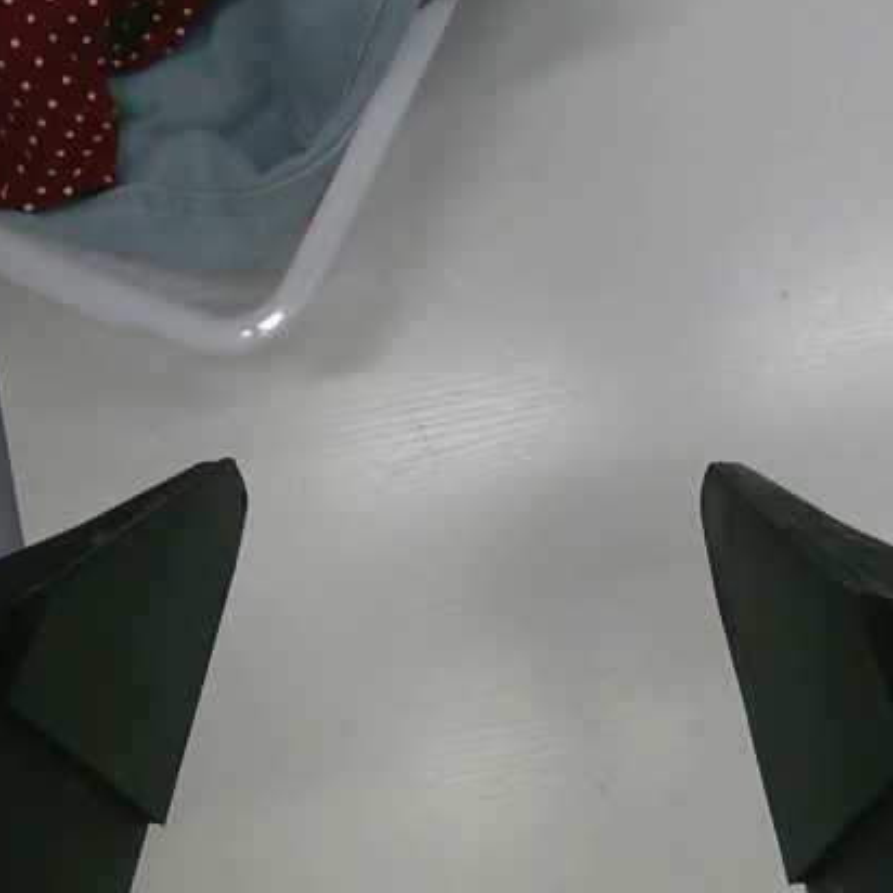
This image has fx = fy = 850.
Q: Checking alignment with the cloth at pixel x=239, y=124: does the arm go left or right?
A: Left.
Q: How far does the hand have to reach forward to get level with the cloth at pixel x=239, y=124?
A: 26.3 cm.
